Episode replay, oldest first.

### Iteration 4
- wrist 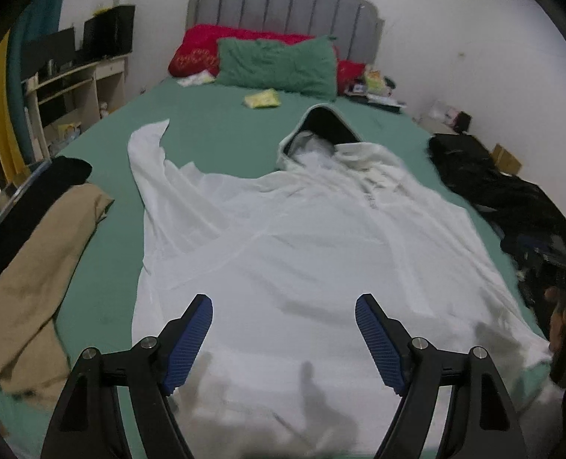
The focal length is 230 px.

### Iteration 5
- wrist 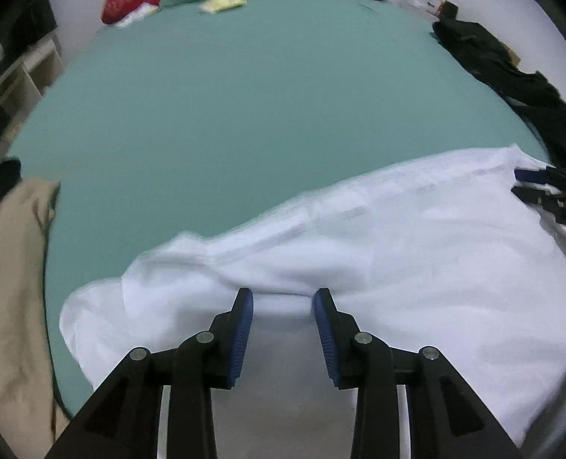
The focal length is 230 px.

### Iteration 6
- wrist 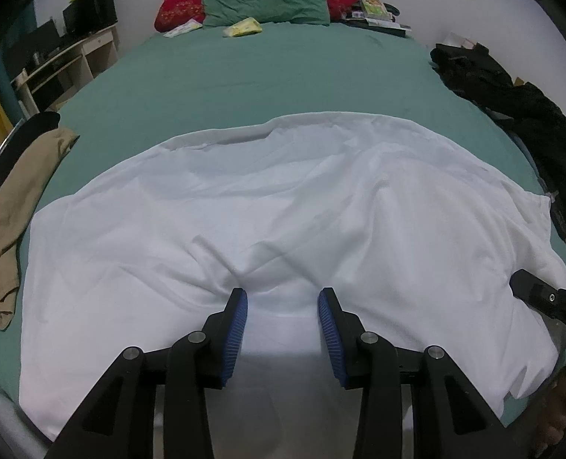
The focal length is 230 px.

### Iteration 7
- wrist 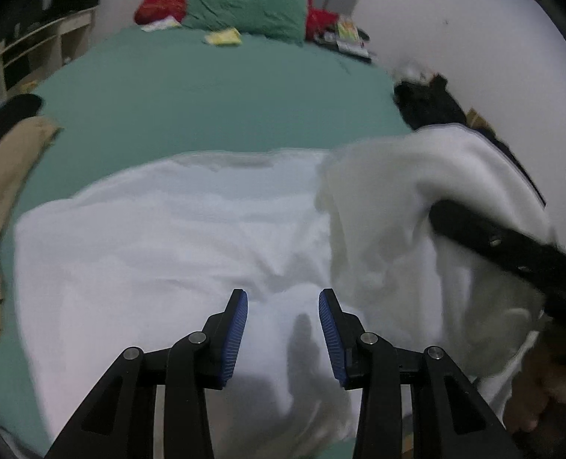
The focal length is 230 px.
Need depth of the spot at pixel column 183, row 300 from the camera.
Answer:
0.154 m
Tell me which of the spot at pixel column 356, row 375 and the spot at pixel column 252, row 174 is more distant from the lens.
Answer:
the spot at pixel column 252, row 174
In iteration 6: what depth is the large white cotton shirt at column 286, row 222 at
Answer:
0.142 m
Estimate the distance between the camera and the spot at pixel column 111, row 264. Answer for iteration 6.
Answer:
0.130 m
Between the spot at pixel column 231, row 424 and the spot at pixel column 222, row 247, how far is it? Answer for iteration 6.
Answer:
0.103 m
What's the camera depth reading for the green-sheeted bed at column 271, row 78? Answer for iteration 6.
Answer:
0.303 m
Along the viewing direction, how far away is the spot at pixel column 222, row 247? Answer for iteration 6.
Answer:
0.134 m
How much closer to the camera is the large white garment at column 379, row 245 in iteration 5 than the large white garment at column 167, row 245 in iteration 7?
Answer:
0.025 m
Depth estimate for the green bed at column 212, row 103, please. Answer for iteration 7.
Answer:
0.315 m
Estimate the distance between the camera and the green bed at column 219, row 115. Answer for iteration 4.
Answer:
0.575 m
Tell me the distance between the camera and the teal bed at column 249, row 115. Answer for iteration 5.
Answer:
0.197 m
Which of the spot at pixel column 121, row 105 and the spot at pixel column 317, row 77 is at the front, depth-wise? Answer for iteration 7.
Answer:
the spot at pixel column 121, row 105
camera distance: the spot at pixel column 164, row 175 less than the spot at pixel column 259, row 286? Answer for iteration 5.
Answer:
nope
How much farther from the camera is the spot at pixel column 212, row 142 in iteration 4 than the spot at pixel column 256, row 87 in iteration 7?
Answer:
0.060 m
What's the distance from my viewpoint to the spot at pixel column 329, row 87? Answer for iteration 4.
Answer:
0.915 m
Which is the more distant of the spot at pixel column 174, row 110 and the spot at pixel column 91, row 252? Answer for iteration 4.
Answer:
the spot at pixel column 174, row 110
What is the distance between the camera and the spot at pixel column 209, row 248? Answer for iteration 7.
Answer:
0.181 m
